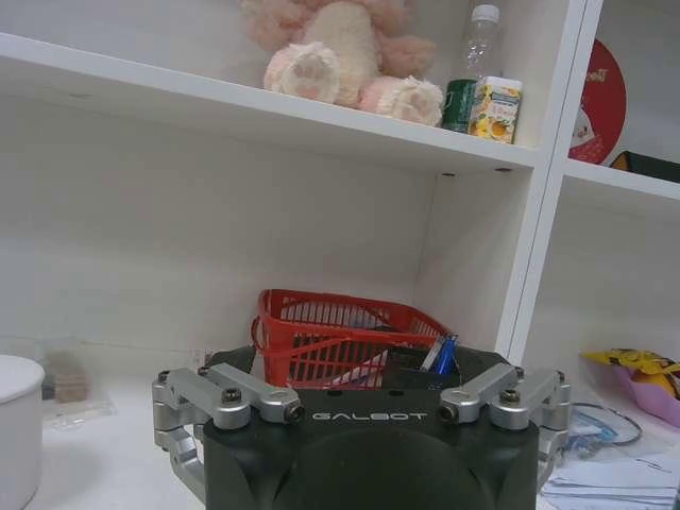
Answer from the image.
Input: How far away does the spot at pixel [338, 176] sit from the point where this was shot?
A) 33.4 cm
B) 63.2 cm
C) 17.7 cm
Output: B
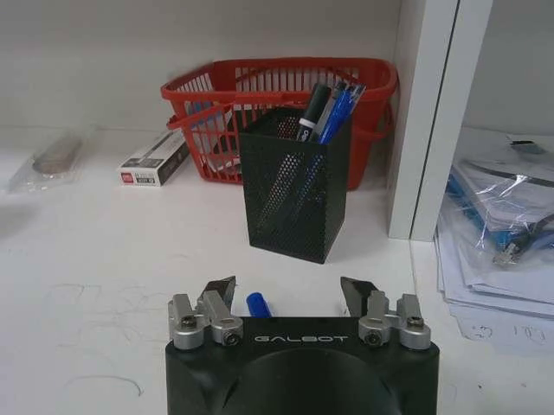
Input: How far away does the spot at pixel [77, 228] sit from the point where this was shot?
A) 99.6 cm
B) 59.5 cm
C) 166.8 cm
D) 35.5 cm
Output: D
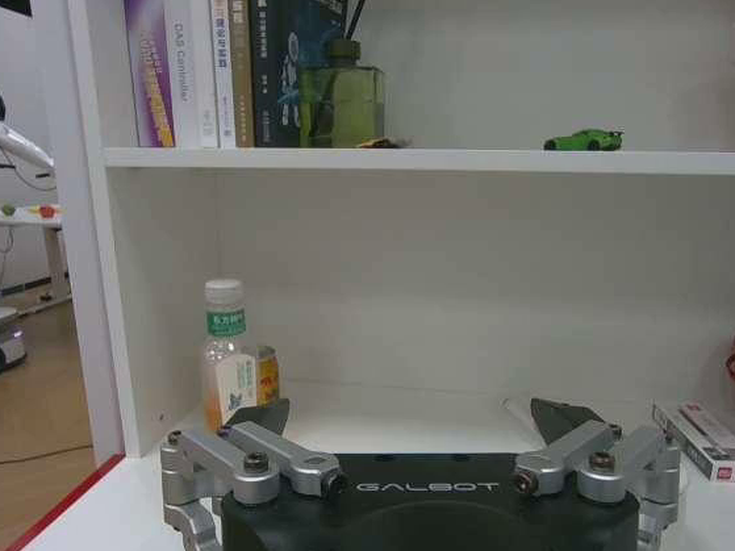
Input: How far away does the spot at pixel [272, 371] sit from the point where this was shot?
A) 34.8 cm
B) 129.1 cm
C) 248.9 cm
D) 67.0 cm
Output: D
